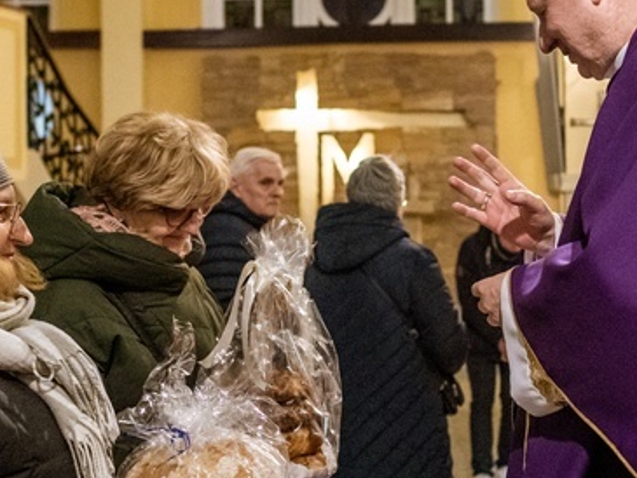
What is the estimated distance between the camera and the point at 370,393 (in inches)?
155

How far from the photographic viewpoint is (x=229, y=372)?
223 cm

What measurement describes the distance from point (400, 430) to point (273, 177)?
1.03m

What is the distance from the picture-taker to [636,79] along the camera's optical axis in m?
1.92

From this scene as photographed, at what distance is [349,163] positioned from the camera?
11.5 metres

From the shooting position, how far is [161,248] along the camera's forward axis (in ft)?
7.73

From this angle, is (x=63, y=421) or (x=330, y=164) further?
(x=330, y=164)

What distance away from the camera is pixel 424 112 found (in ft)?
38.2

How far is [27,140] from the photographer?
402 inches

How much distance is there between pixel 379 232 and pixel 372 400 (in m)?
0.56

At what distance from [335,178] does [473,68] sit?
171 centimetres

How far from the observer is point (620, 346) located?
1781 millimetres

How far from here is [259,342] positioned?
2.26 metres

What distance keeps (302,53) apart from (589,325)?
10.3m

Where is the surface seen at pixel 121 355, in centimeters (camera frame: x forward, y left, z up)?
(226, 37, -22)

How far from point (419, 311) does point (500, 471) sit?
3.14 meters

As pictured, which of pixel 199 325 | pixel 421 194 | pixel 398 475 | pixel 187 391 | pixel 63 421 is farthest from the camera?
pixel 421 194

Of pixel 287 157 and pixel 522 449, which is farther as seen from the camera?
pixel 287 157

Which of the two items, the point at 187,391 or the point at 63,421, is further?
the point at 187,391

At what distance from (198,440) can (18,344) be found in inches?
16.1

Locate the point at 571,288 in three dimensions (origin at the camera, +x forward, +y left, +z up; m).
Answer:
(1.82, -0.39, -0.08)

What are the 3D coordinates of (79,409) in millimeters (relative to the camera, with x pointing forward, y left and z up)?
(1735, 344, -246)

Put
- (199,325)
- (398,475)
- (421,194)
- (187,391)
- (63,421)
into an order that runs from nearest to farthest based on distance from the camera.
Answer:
(63,421) < (187,391) < (199,325) < (398,475) < (421,194)
